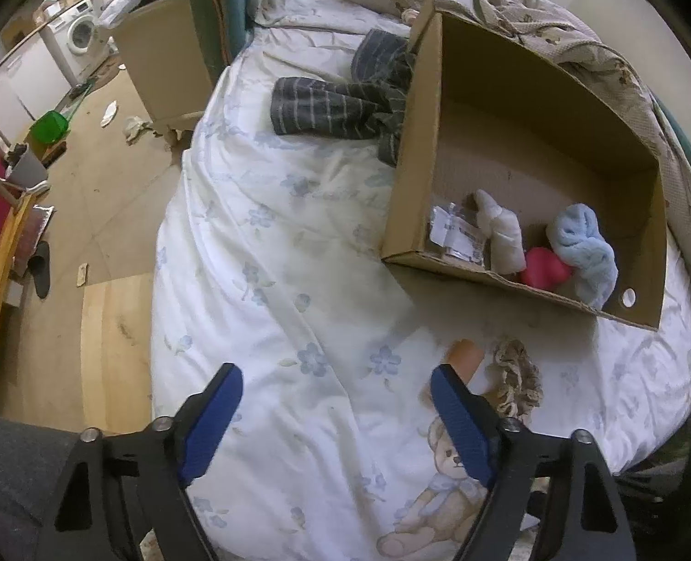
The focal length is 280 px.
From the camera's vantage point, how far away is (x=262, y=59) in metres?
0.318

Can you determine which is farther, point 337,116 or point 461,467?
point 337,116

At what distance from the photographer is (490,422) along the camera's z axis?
0.070 m

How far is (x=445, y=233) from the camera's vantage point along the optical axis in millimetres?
214

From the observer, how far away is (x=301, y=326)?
0.640ft

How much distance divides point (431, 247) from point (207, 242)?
18.2 centimetres

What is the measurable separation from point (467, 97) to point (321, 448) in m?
0.326

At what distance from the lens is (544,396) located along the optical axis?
19.6 centimetres

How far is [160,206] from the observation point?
75.9 centimetres

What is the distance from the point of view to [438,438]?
6.95 inches

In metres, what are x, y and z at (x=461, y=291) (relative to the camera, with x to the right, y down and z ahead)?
(0.094, 0.009, 0.215)

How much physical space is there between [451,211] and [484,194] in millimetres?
36

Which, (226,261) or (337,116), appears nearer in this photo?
(226,261)

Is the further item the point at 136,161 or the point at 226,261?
the point at 136,161

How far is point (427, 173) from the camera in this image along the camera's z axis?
0.126 m

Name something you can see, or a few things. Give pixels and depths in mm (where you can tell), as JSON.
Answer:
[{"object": "washing machine", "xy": [80, 34]}, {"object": "white soft toy", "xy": [500, 233], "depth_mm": 198}, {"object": "patterned blanket", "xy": [591, 37]}, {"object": "green bin", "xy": [50, 126]}, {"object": "light blue cloth", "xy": [583, 248]}, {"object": "red heart", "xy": [545, 268], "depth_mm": 204}]

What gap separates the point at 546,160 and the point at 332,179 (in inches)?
9.27

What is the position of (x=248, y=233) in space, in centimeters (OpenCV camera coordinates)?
(-7.7, -3.8, 21.5)
